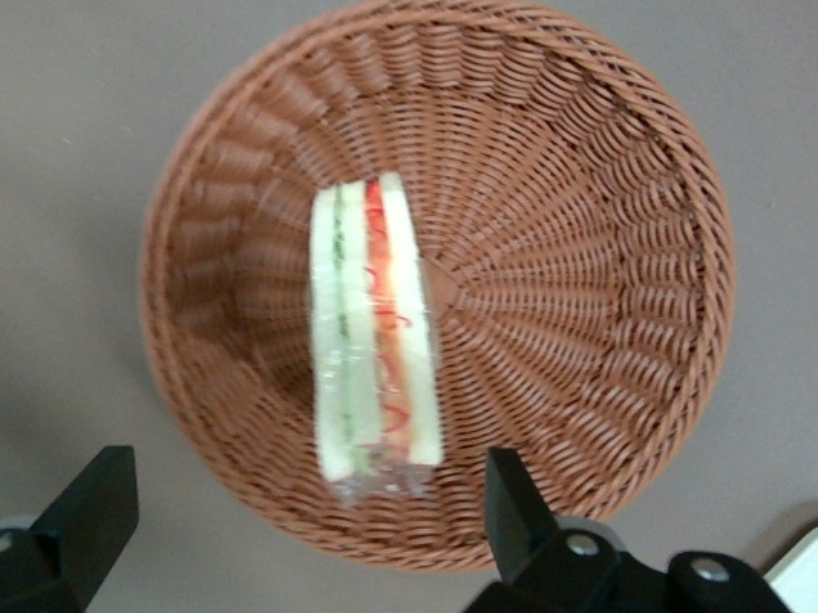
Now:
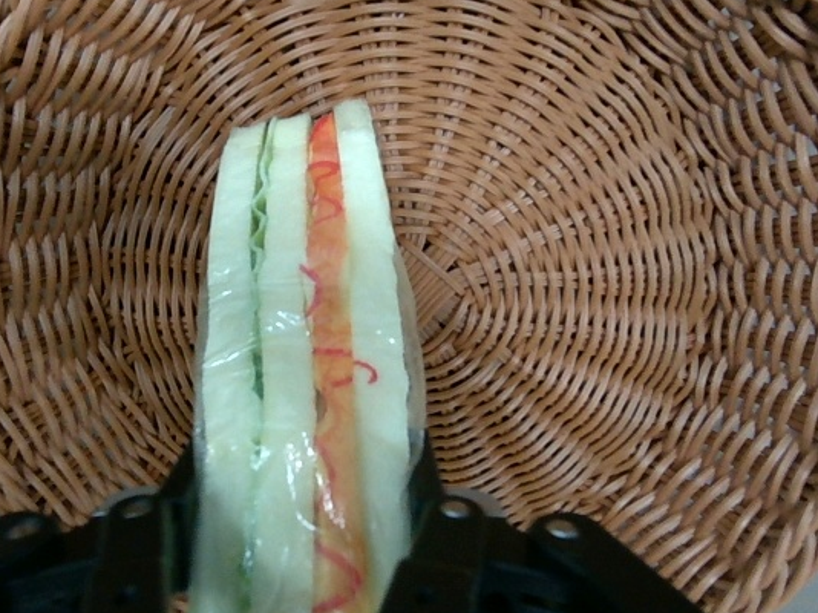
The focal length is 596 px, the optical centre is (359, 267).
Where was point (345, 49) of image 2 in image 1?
[384, 140]
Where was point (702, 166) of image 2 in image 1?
[605, 200]
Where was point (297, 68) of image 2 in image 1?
[356, 152]
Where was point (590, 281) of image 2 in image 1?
[541, 273]
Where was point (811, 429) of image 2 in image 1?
[675, 355]
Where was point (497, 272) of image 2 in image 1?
[483, 270]
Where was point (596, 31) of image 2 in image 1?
[534, 122]
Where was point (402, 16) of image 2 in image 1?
[417, 119]
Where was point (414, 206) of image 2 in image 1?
[430, 232]
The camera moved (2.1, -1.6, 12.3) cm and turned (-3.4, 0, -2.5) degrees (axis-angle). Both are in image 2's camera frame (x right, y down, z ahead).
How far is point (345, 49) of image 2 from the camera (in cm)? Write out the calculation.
Match in image 1: (384, 140)
Lens distortion: small
Corrected for the turn = (384, 140) rotated by (3.4, 0, 2.5) degrees = (391, 104)
Shift in y = 104 - 49 = 55 px
Pixels from centre = 104 - 267 = -163 px
Depth = (focal length × move down - pixels from centre × move ahead) / shift = (596 × (-1.6) - (-163) × 12.3) / 55 = (-953.6 - (-2004.9)) / 55 = 1051.3 / 55 = 19.1 cm
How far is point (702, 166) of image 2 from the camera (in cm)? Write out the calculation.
Match in image 1: (605, 200)
Lens distortion: small
Corrected for the turn = (605, 200) rotated by (3.4, 0, 2.5) degrees = (610, 175)
Shift in x = 610 - 702 = -92 px
Pixels from centre = 610 - 359 = 251 px
Depth = (focal length × move right - pixels from centre × move ahead) / shift = (596 × 2.1 - 251 × 12.3) / (-92) = (1251.6 - 3087.3) / (-92) = -1835.7 / (-92) = 20.0 cm
